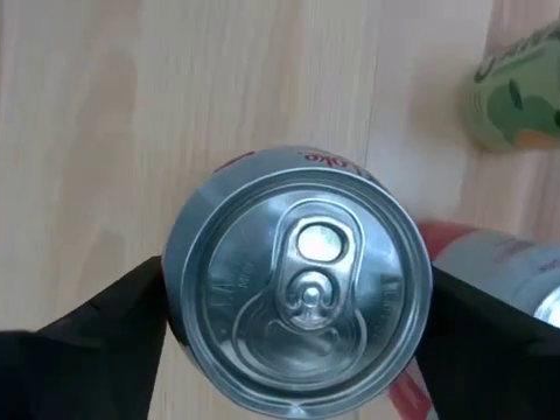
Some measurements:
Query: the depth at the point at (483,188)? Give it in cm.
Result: Around 26 centimeters.
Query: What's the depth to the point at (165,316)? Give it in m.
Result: Around 0.09 meters.
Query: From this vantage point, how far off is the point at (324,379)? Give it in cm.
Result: Around 9 centimeters.
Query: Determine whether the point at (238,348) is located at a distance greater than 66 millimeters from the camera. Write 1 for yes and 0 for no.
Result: 1
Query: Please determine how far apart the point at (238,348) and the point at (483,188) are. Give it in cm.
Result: Around 23 centimeters.
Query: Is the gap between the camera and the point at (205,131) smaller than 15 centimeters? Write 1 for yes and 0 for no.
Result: 0
